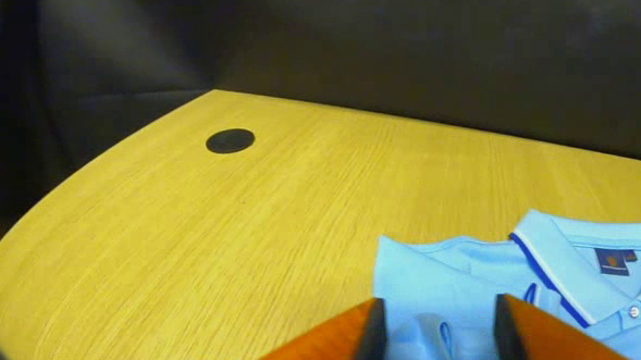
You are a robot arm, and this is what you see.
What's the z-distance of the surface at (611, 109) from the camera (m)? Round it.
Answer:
0.29 m
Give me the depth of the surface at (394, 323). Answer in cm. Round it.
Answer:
17 cm
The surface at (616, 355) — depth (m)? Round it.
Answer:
0.07 m
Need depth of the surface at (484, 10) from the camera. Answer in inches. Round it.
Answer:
12 in
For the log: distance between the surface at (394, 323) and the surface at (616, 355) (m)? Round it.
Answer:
0.12 m
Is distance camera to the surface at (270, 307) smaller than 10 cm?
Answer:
no
